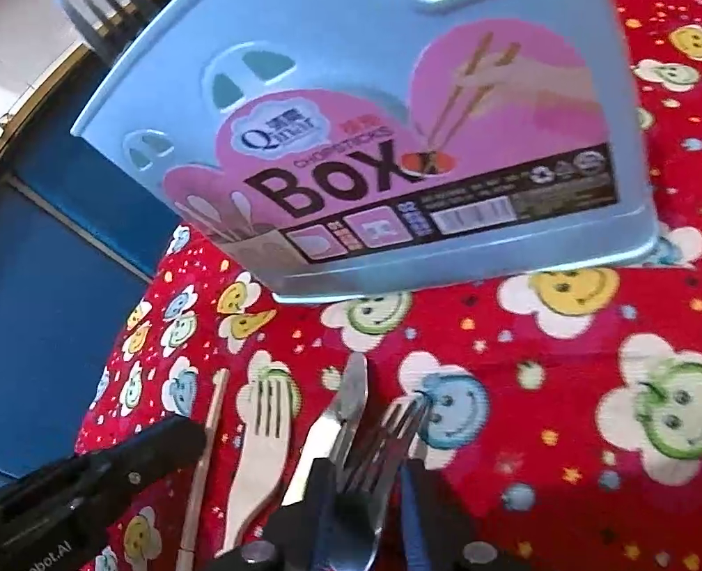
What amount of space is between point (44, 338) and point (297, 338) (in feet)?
1.725

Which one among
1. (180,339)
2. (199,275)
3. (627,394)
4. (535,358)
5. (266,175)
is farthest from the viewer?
(199,275)

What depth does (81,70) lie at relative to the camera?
0.465 meters

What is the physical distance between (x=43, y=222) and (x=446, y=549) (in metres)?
0.624

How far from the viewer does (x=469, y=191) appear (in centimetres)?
12.5

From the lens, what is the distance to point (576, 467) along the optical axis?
0.095 m

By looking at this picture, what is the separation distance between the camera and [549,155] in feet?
0.353

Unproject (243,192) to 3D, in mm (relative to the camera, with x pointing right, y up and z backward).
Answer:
(-38, 34, -149)

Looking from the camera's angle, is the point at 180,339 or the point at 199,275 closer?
the point at 180,339

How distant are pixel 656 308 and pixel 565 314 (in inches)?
1.11

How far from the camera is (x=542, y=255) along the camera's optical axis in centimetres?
13.7

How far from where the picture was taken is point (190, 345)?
237mm

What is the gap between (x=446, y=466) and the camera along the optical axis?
0.383 feet

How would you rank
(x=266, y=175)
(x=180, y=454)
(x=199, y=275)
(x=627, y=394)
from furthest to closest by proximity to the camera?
(x=199, y=275) > (x=180, y=454) > (x=266, y=175) > (x=627, y=394)

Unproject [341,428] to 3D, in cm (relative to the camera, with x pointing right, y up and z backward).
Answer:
(-0.3, -4.8, -13.8)

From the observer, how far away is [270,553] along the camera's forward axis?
0.072m

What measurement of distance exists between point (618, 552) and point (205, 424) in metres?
0.177

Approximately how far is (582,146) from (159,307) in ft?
1.046

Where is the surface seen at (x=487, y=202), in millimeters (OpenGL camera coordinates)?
(42, 27, -127)

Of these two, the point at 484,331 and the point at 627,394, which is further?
the point at 484,331

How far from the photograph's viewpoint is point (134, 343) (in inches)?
11.78

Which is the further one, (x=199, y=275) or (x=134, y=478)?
(x=199, y=275)

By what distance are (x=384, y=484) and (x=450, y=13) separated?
125mm
